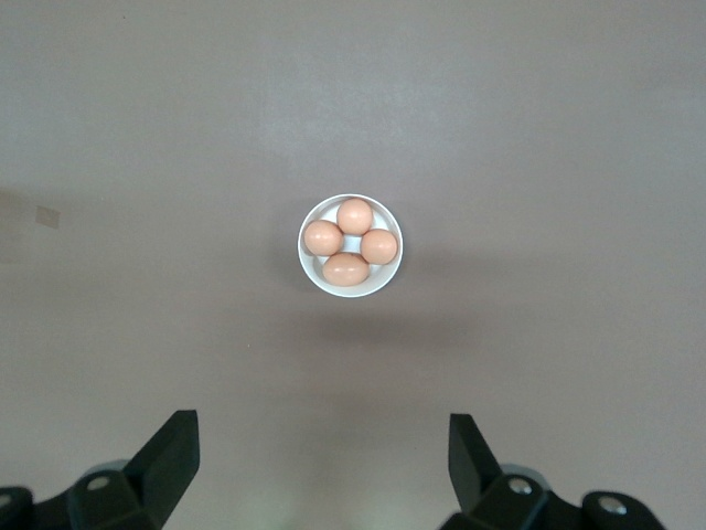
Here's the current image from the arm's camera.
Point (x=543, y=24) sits 47.3 centimetres from the camera.
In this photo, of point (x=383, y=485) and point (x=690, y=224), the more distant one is point (x=383, y=485).
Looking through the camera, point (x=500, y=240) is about 52.6 centimetres away.
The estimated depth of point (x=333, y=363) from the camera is 57.0 centimetres.
